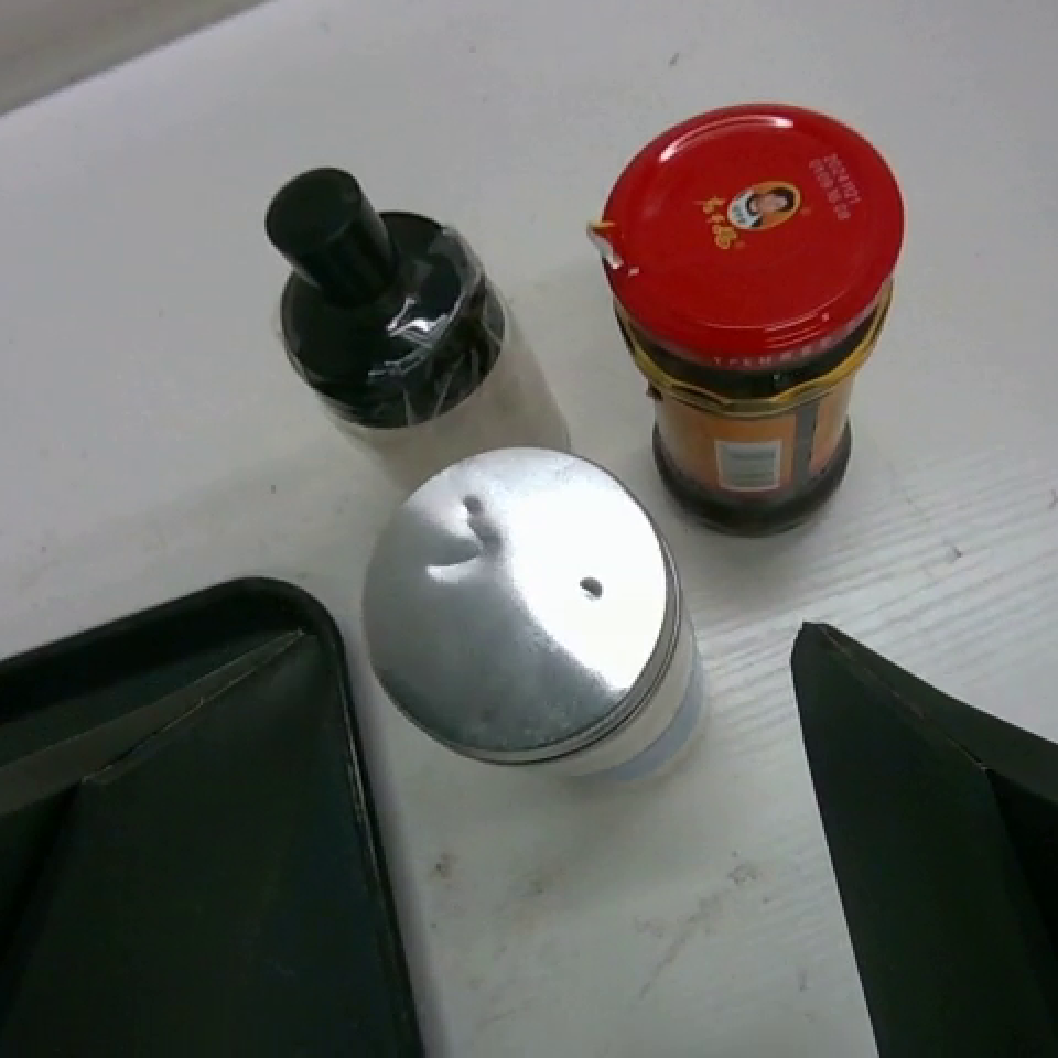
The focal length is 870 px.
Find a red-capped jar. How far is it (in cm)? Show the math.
Position in the image: (746, 236)
Opposite edges: (632, 352), (891, 279)
Apparent span = sqrt((891 - 632)^2 + (352 - 279)^2) = 269 px
True span ≈ 6.0 cm
Distance = focal length * true span / apparent span = 870 * 6.0 / 269 = 19.4 cm
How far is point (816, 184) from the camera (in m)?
0.189
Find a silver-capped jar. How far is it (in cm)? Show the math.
Position in the image: (530, 638)
Opposite edges: (522, 763), (552, 453)
Apparent span = sqrt((552 - 522)^2 + (763 - 453)^2) = 311 px
True span ≈ 5.7 cm
Distance = focal length * true span / apparent span = 870 * 5.7 / 311 = 15.9 cm
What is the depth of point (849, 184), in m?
0.187
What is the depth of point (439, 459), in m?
0.263
